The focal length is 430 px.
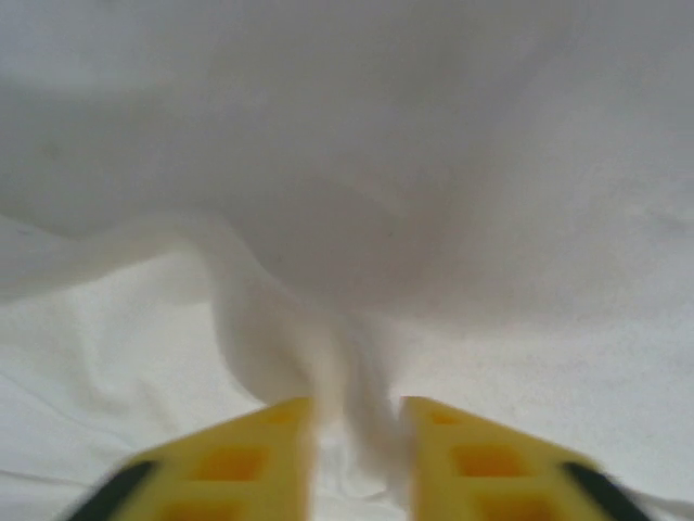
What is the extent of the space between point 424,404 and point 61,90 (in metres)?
0.096

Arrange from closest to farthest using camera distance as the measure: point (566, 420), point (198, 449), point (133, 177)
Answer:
point (198, 449), point (133, 177), point (566, 420)

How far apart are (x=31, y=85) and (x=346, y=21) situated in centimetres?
6.4

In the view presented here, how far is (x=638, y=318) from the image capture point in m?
0.104

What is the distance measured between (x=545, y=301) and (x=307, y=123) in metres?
0.070

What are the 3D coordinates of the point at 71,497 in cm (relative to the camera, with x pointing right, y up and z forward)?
(-10.8, -9.1, 16.1)

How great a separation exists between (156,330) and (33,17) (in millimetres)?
72

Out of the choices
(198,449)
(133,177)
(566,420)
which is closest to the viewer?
(198,449)

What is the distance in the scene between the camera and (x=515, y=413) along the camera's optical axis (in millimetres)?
124

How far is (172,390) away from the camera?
0.410ft

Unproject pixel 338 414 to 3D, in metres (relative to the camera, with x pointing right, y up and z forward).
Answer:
(-0.004, -0.042, 0.116)

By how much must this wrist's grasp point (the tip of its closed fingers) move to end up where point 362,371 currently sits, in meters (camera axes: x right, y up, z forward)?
(0.001, 0.005, 0.021)

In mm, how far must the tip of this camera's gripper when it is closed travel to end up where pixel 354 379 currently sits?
20

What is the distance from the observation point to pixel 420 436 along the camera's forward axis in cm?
7.3

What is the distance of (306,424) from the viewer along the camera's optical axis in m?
0.082

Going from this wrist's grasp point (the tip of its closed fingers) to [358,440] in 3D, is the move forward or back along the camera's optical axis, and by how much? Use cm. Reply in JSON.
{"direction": "forward", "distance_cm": 2.8}

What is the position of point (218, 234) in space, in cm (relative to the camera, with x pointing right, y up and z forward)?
(-3.1, 0.6, 9.9)

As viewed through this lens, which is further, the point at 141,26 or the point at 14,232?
the point at 14,232

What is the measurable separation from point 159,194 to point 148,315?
33 mm

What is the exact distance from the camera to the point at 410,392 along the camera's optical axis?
12.2 centimetres

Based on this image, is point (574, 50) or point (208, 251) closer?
point (574, 50)

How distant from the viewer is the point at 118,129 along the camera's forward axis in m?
0.088

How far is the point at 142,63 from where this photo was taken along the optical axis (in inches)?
3.19

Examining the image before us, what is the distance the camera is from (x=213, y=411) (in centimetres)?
12.9

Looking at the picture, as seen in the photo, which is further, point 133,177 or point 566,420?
point 566,420

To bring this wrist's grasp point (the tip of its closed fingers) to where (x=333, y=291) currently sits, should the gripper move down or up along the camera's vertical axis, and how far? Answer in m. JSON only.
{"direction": "up", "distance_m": 0.028}
